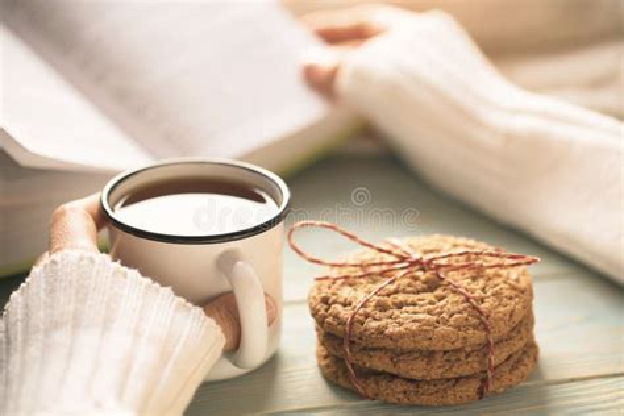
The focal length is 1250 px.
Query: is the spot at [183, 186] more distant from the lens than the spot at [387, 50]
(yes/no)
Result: no
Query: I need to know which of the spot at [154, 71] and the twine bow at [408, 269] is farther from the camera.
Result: the spot at [154, 71]
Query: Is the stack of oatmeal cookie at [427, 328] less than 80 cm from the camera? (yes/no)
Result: yes
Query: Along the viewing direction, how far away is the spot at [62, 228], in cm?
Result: 44.3 cm
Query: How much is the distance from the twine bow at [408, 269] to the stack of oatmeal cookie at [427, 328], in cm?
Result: 3.8 cm
